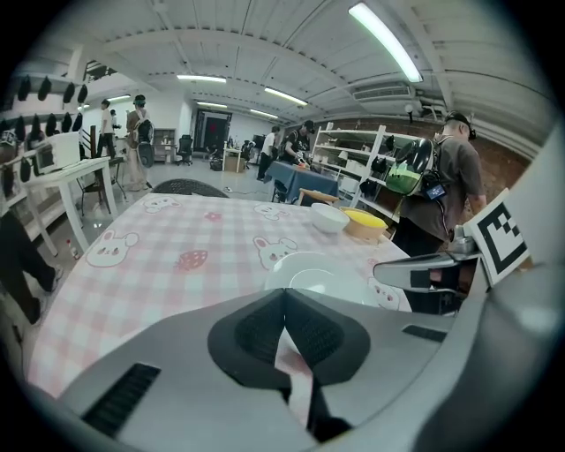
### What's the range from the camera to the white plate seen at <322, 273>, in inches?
Around 7.5 inches.

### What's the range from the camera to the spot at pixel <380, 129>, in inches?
Around 71.1 inches.

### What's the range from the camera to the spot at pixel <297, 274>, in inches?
Around 7.1 inches.

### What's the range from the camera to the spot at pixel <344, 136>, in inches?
Around 114.9 inches.

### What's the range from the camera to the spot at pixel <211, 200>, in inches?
Around 12.5 inches.

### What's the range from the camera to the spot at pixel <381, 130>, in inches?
Around 70.8 inches.

